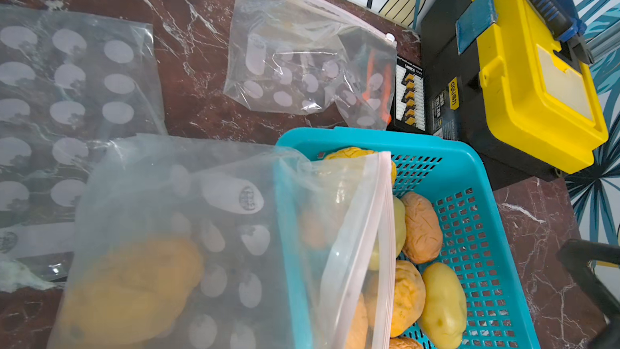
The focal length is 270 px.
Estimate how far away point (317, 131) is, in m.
0.247
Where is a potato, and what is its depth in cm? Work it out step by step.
Pixel: (423, 243)
Edge pixels: (406, 228), (440, 227)
Size in pixels = sqrt((440 - 406)^2 + (228 - 227)^2) = 34 px
Real size: about 4.3 cm
Depth = focal length * real size / size in pixels = 270 * 4.3 / 34 = 34.1 cm
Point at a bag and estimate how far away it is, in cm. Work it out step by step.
Pixel: (309, 57)
Edge pixels: (229, 39), (395, 66)
Size in pixels = sqrt((395 - 229)^2 + (66 - 39)^2) = 168 px
Real size: about 25.2 cm
Depth = focal length * real size / size in pixels = 270 * 25.2 / 168 = 40.5 cm
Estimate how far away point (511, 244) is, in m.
0.482
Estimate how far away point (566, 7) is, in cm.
35.6
